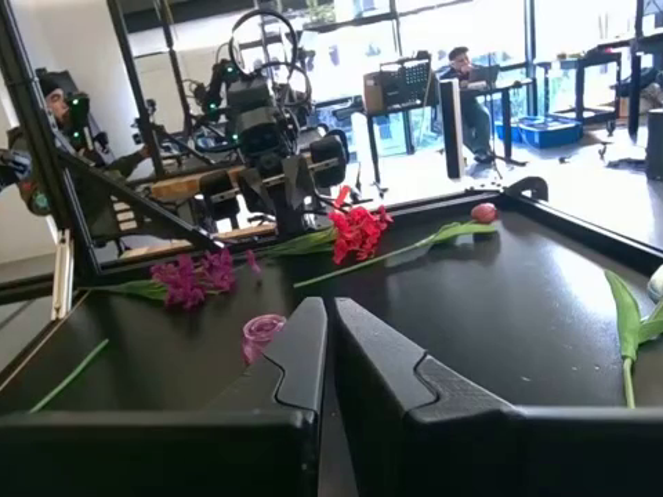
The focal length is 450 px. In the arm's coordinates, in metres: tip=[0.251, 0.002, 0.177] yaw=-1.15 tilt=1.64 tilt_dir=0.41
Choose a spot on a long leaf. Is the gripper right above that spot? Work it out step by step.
Long leaf: pixel (625, 303)
Spot straight below the gripper: below the picture
Error right in the picture ≈ 0.256 m
Error up in the picture ≈ 0.263 m
Picture right, in the arm's axes = (cos(yaw), sin(yaw)) = (cos(-1.15), sin(-1.15)) = (0.408, -0.913)
Picture up, in the arm's axes = (-sin(yaw), cos(yaw)) = (0.913, 0.408)
Move = error right · picture right + error up · picture up = 0.256 · (0.408, -0.913) + 0.263 · (0.913, 0.408) = (0.345, -0.126) m
Target = tip + move = (0.251, 0.002) + (0.345, -0.126) = (0.596, -0.124) m
Distance to move = √(0.345² + (-0.126)²) = 0.367 m
Lined up (within 0.02 m)? 0.367 ≥ 0.02, so no
